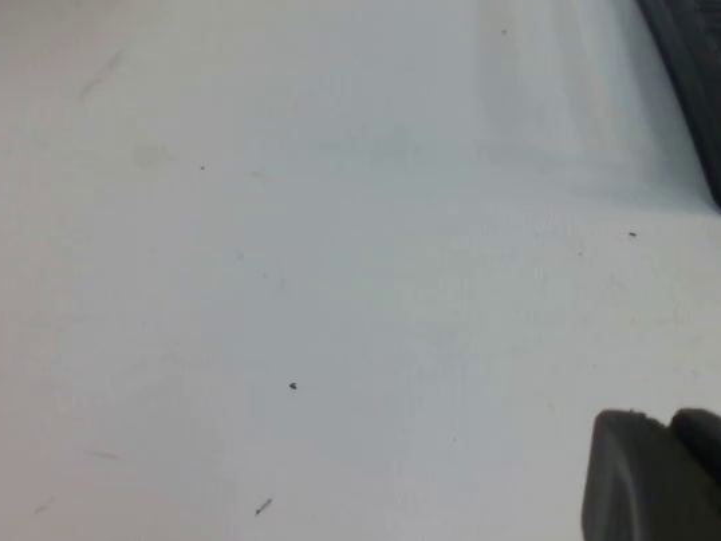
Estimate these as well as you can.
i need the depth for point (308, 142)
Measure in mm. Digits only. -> 393
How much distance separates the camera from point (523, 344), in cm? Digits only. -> 29.0
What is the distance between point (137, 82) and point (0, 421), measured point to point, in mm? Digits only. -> 228
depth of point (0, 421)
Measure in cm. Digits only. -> 27.7
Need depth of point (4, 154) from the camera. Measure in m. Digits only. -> 0.399
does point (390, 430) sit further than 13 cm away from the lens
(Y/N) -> Y
